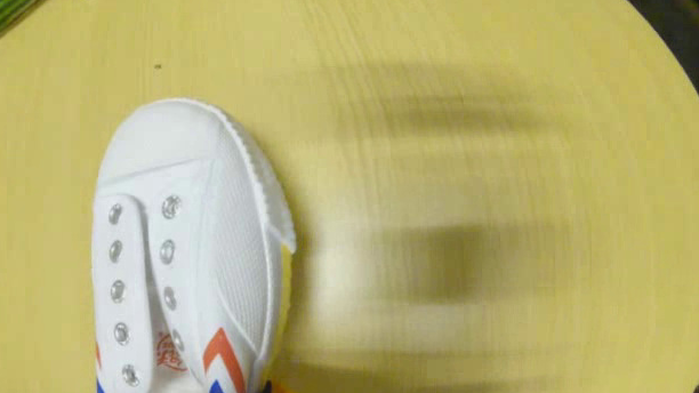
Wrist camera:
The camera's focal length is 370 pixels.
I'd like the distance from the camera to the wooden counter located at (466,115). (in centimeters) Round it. 19
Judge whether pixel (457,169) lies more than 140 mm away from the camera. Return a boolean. true
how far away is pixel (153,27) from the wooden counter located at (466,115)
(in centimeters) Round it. 23
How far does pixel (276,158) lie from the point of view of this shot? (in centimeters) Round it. 20
